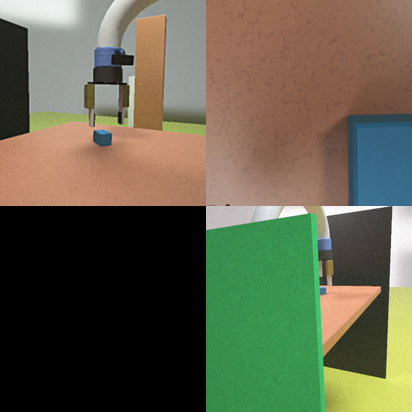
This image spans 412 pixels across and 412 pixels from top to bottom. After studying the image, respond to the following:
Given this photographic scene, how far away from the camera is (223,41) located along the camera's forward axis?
191 millimetres

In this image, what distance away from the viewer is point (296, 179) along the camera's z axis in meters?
0.195

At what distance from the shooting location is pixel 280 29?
0.623 feet

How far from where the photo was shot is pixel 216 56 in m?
0.191

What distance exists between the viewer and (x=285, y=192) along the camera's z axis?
195 mm

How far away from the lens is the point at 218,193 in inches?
7.71

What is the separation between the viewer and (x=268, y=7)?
0.621 ft
